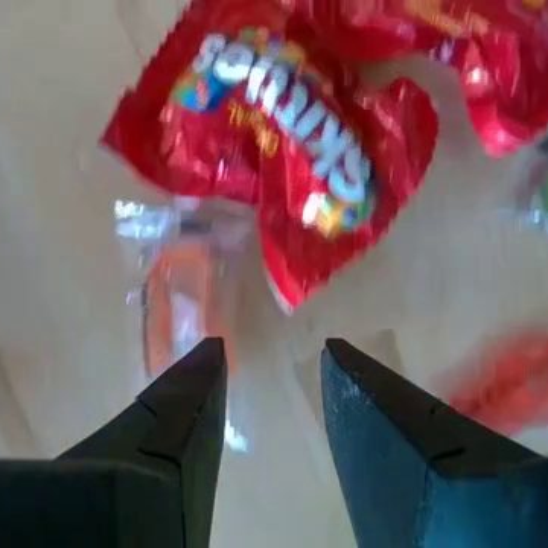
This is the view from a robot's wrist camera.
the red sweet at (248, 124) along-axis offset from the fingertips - 3 centimetres.
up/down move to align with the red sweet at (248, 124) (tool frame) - 5 centimetres up.
